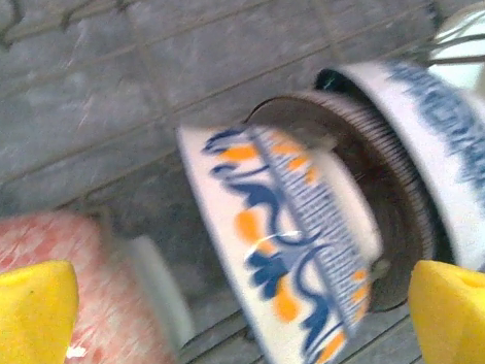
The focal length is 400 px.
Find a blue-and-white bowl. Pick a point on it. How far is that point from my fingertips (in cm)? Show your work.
Where the fingertips would meet: at (245, 280), depth ≈ 9.3 cm
Blue-and-white bowl: at (284, 240), depth ≈ 12.2 cm
Forward = object depth - fingertip depth = 12.2 - 9.3 = 2.9 cm
Right of the fingertips ≈ 1.2 cm
Down from the fingertips ≈ -0.1 cm
Distance = √(forward² + right² + down²) = √(2.9² + 1.2² + (-0.1)²) = 3.1 cm
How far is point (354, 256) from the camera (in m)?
0.135
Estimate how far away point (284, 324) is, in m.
0.116
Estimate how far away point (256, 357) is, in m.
0.250
